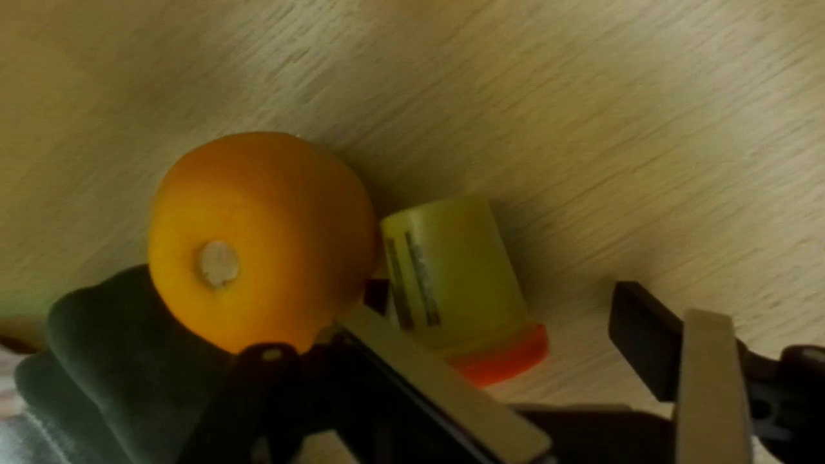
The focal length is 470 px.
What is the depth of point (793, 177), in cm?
15.4
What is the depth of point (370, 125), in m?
0.179
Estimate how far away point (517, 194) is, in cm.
17.3
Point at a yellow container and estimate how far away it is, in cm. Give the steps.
Location: (461, 276)
Opposite edges: (414, 206), (493, 383)
Size in the image = √((493 - 414)² + (383 - 206)²) = 194 px
Real size ≈ 5.6 cm
Distance from the camera = focal length · real size / size in the image = 470 · 5.6 / 194 = 13.6 cm
